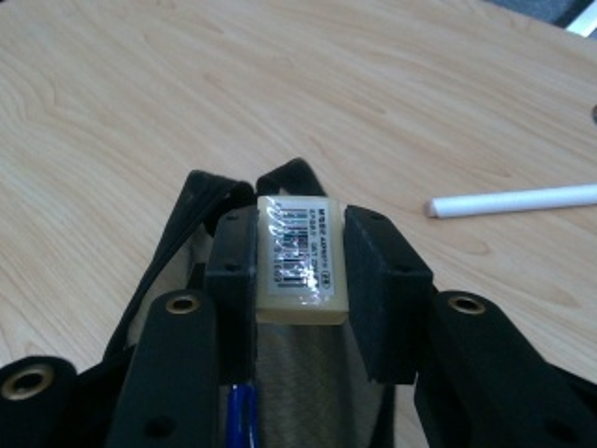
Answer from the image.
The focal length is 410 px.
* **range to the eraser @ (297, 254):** 10cm.
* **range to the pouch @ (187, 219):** 18cm.
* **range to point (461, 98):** 33cm.
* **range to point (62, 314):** 22cm.
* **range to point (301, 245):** 10cm.
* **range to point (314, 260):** 10cm.
